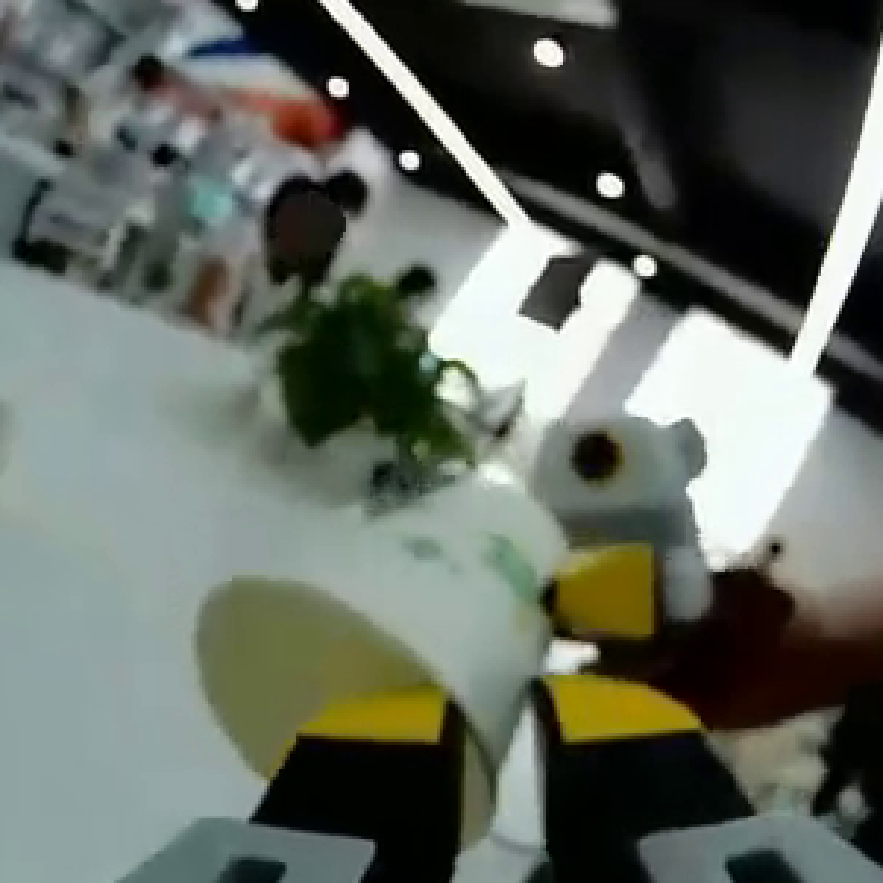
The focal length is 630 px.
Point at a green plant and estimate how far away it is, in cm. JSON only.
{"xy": [356, 365], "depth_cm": 84.0}
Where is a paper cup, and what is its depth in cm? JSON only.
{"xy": [403, 599], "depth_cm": 11.2}
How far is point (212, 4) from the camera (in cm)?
409.8
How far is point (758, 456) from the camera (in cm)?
518.4
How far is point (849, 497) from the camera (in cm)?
486.9
